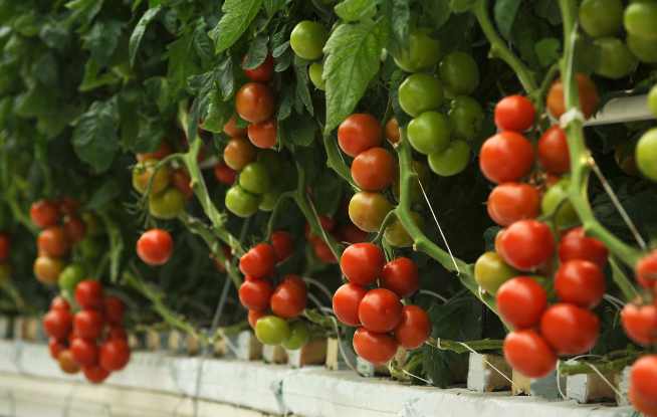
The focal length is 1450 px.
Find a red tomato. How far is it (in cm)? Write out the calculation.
Location: (570, 329)
Edges: (540, 319), (597, 338)
Size in the image = sqrt((597 - 540)^2 + (338 - 319)^2) = 60 px
Physical size: about 6.5 cm
Depth = focal length * physical size / size in the image = 1450 * 6.5 / 60 = 157.1 cm
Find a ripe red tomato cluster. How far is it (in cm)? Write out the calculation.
Location: (380, 302)
Edges: (359, 243), (396, 352)
Size in the image = sqrt((396 - 359)^2 + (352 - 243)^2) = 115 px
Physical size: about 15.0 cm
Depth = focal length * physical size / size in the image = 1450 * 15.0 / 115 = 189.1 cm
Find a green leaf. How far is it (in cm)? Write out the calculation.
Location: (351, 66)
Edges: (326, 132), (368, 22)
Size in the image = sqrt((368 - 326)^2 + (132 - 22)^2) = 118 px
Physical size: about 14.9 cm
Depth = focal length * physical size / size in the image = 1450 * 14.9 / 118 = 183.1 cm
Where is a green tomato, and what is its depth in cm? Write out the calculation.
Location: (418, 52)
Edges: (397, 65), (438, 40)
Size in the image = sqrt((438 - 397)^2 + (65 - 40)^2) = 48 px
Physical size: about 6.1 cm
Depth = focal length * physical size / size in the image = 1450 * 6.1 / 48 = 184.3 cm
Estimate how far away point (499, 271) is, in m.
1.691
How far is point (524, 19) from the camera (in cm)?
183.0
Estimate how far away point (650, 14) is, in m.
1.600
